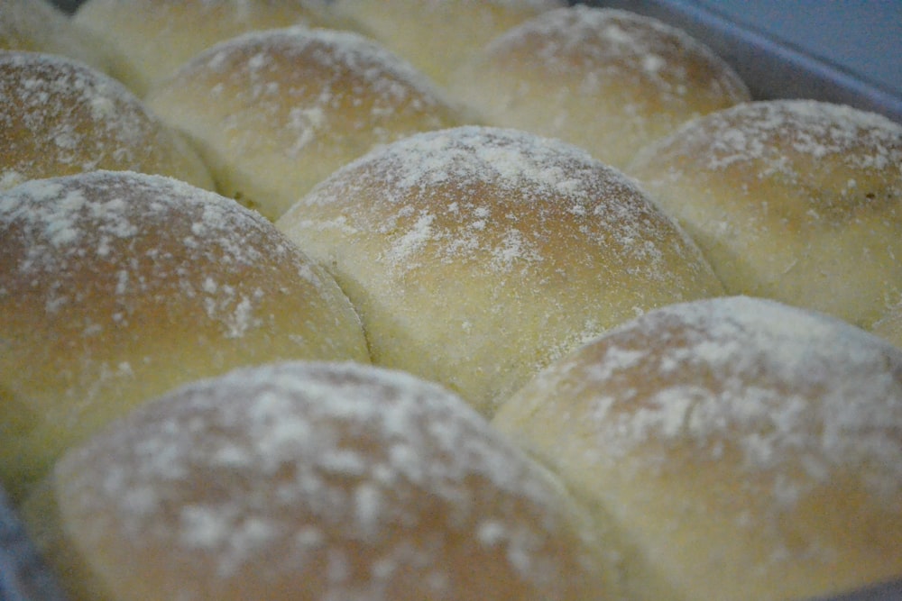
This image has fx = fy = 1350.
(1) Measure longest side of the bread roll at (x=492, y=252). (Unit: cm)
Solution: 8cm.
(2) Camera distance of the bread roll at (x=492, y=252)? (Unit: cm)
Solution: 23cm.
